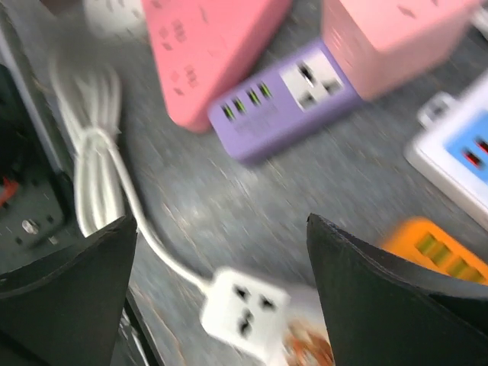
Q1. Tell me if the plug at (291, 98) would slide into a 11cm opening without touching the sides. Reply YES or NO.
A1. YES

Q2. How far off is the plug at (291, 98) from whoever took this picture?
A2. 23.6cm

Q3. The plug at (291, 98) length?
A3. 9.8cm

